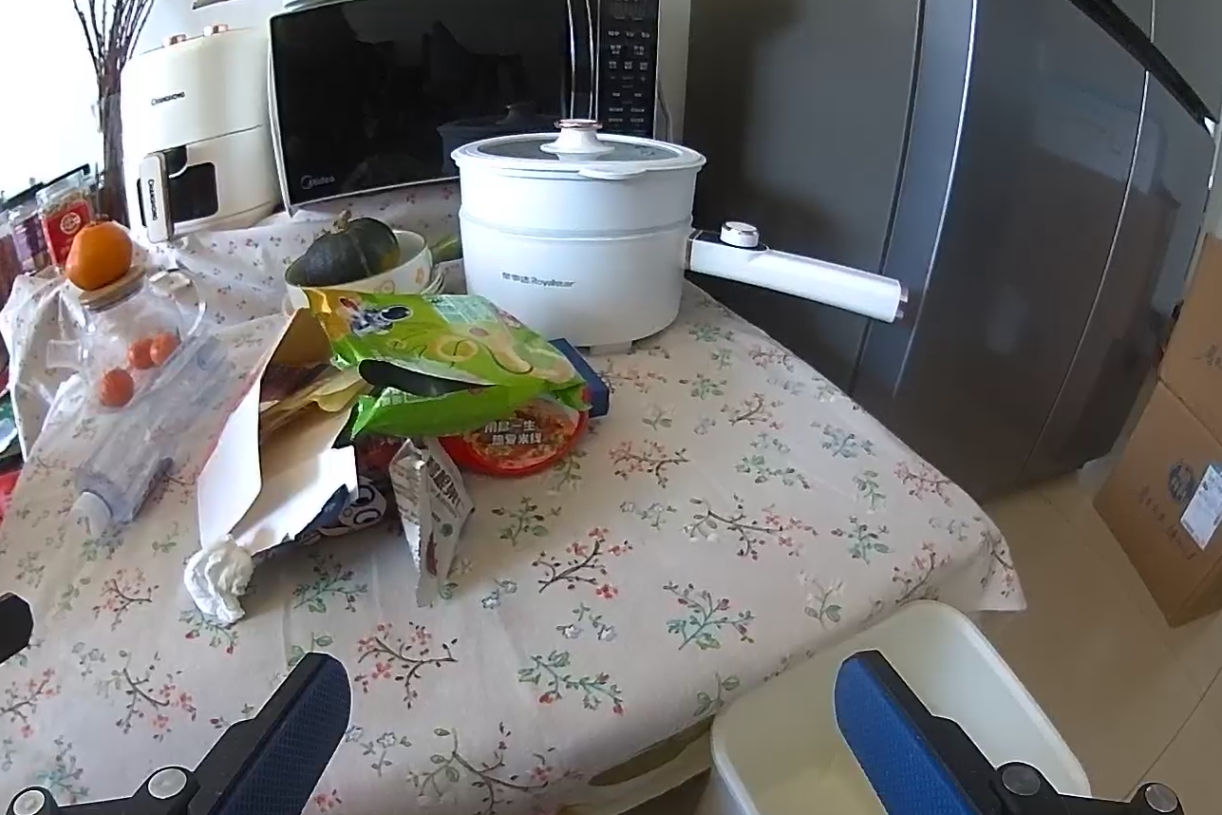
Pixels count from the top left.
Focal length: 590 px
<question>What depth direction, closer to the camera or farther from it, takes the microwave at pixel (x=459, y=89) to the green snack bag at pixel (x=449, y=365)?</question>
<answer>Closer.</answer>
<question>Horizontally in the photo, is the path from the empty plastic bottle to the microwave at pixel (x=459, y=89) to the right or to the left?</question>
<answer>Right.</answer>
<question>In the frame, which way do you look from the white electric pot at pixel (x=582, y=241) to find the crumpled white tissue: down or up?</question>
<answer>Down.</answer>
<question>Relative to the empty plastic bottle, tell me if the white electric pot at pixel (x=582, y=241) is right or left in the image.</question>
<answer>Right.</answer>
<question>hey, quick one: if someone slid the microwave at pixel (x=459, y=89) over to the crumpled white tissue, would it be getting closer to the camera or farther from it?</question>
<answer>Closer.</answer>
